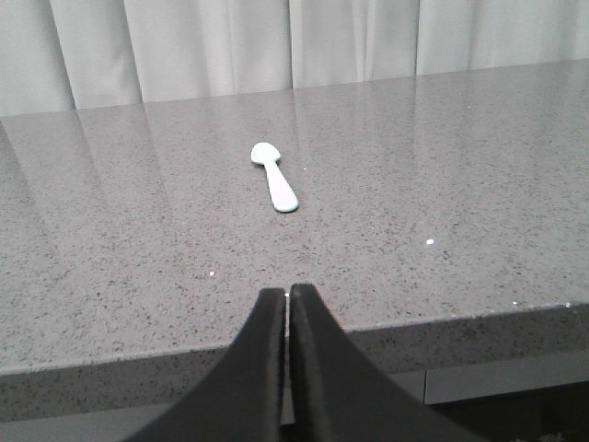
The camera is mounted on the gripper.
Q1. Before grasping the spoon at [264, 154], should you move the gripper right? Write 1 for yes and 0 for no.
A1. 0

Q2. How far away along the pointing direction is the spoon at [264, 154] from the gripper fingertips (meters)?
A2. 0.390 m

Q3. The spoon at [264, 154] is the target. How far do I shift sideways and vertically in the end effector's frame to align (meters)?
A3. 0.014 m left, then 0.065 m down

